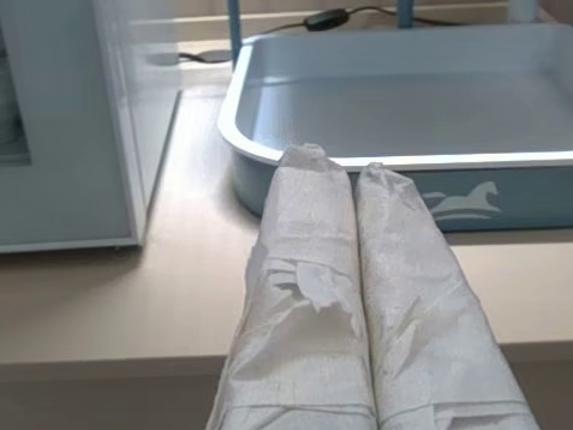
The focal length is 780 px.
From where this photo was taken, how far away is the surface at [132, 386]? From the viewpoint of this photo, the surface at [132, 386] is 46.7 centimeters away.
Would you say the surface at [227, 205] is behind the surface at [172, 103], depth-wise, from the camera's view? No.
How much more distant from the viewpoint is the surface at [484, 28] than the surface at [166, 106]? The extra depth of the surface at [484, 28] over the surface at [166, 106] is 11.4 centimeters.
What distance separates the surface at [97, 55] from the camera? From the viewpoint of this photo, the surface at [97, 55] is 48.4 centimeters away.
Checking: how far is the surface at [187, 410] from my camera right now? From the viewpoint of this photo, the surface at [187, 410] is 47.8 centimeters away.
How far is the surface at [172, 103] away from the surface at [227, 205]? The surface at [227, 205] lies at a distance from the surface at [172, 103] of about 18.5 centimeters.
Can you estimate how far the surface at [97, 55] is from the surface at [484, 28]? A straight line from the surface at [484, 28] to the surface at [97, 55] would be 48.5 centimeters long.
